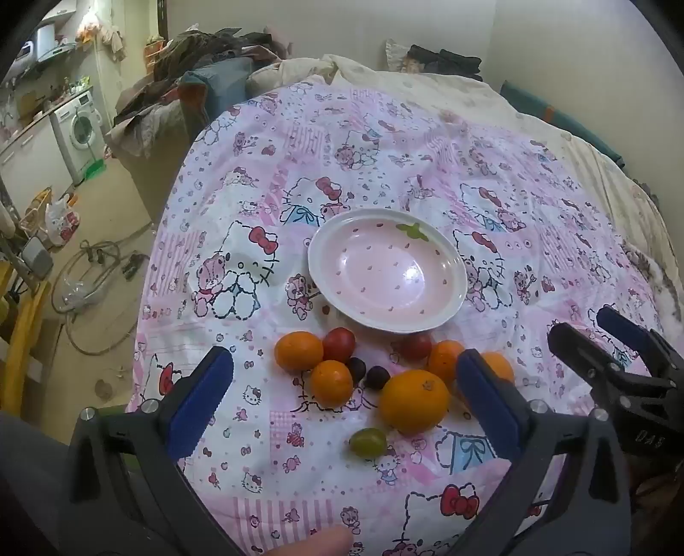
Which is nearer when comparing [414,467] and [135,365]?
[414,467]

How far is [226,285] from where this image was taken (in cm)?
27.7

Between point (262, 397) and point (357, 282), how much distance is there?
17.3cm

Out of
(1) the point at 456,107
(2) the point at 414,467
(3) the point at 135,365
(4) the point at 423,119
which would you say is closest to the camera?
(2) the point at 414,467

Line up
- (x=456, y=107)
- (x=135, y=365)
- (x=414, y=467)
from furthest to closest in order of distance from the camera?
(x=456, y=107), (x=135, y=365), (x=414, y=467)

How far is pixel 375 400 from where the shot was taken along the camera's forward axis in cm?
23.2

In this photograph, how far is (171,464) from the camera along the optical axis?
0.041m

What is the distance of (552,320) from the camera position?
29.3 cm

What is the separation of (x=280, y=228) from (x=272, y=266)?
0.072 metres

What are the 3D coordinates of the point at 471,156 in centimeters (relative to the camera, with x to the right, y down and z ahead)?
(29.5, -27.2, 51.3)

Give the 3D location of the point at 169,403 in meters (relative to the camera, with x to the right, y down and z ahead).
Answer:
(-0.055, 0.041, 0.062)

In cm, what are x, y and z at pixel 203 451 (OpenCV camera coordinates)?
(-12.1, 15.3, 16.6)

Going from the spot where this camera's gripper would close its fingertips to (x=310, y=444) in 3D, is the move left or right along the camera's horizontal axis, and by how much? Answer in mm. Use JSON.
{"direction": "left", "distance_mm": 28}

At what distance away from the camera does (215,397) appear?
0.085 m

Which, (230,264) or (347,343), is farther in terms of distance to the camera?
(230,264)

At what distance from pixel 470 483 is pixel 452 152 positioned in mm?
630

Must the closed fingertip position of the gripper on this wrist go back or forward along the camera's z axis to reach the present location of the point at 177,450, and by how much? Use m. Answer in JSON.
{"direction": "back", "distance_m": 0.077}

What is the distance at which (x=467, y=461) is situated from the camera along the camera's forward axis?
7.03 inches

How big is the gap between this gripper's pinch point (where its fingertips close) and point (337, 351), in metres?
0.117

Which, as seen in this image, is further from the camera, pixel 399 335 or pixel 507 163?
pixel 507 163

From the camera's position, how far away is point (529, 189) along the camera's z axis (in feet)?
1.641

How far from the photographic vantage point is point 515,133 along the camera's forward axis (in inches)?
29.49

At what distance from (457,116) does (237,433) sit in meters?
0.832

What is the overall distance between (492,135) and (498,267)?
2.046ft

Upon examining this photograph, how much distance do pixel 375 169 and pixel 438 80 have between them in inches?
42.02

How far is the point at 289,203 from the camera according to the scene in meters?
0.382

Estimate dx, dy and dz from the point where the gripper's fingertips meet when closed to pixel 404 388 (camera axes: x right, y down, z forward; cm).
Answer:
(5.2, 6.1, 7.3)
